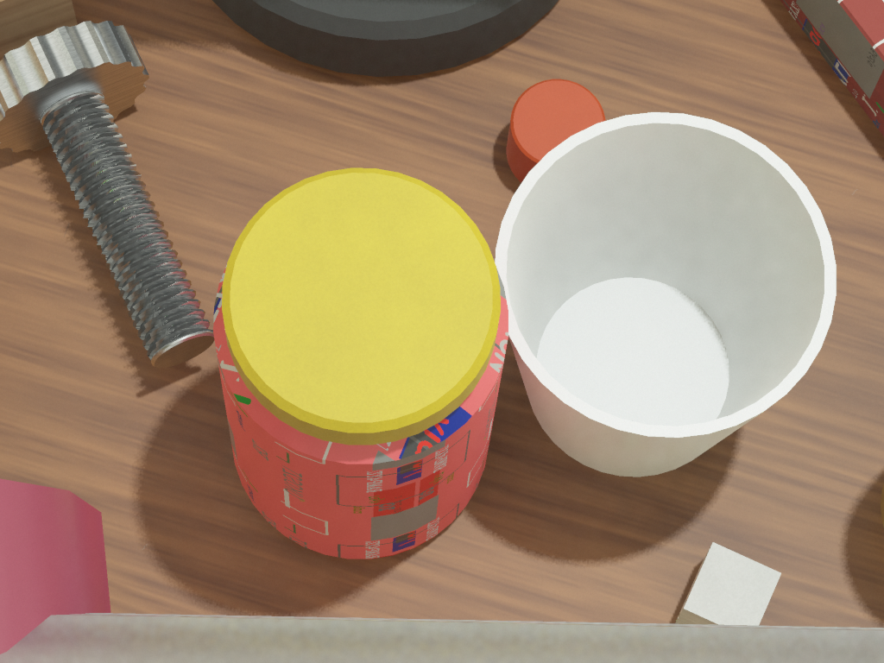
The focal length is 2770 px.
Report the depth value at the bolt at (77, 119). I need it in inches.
~30.6 in

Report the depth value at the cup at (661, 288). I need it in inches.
~31.4 in

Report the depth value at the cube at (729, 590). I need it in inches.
~29.7 in

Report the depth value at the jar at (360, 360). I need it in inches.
~25.8 in

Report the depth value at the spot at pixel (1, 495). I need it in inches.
~22.8 in

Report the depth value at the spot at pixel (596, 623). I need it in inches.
~22.1 in

